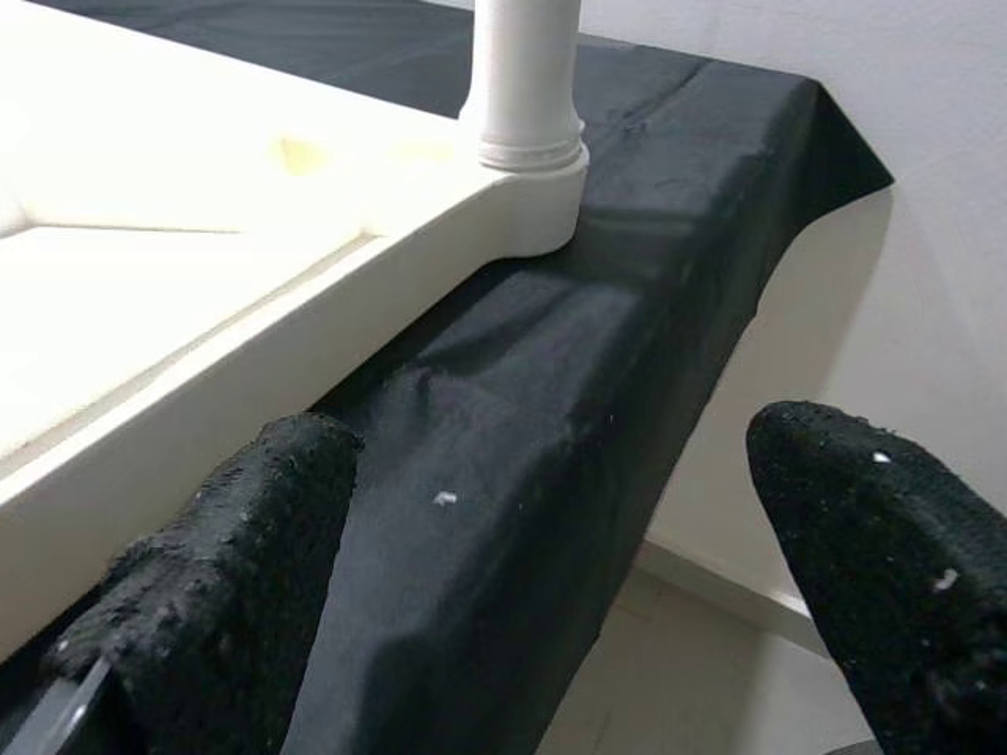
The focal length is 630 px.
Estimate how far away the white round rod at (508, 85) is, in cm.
21.0
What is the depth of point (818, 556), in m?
0.083
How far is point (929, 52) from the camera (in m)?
0.430
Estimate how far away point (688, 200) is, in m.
0.303
